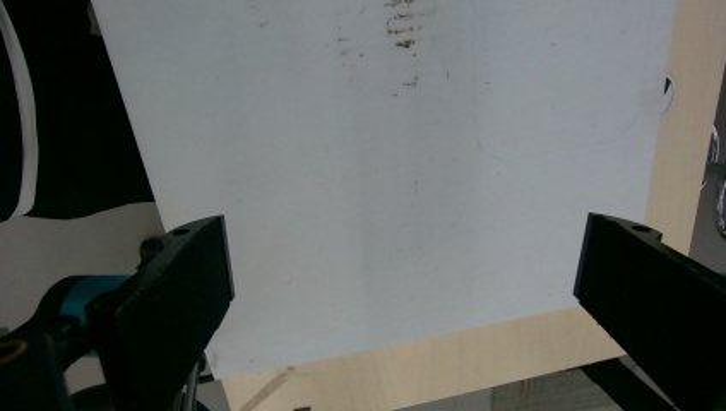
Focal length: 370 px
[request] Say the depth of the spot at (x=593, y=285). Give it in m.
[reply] 0.095
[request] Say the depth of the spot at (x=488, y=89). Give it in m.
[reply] 0.336
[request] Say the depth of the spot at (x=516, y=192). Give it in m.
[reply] 0.375
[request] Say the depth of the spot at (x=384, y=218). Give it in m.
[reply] 0.359
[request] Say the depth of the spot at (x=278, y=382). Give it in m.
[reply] 0.421
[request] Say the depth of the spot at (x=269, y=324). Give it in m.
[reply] 0.377
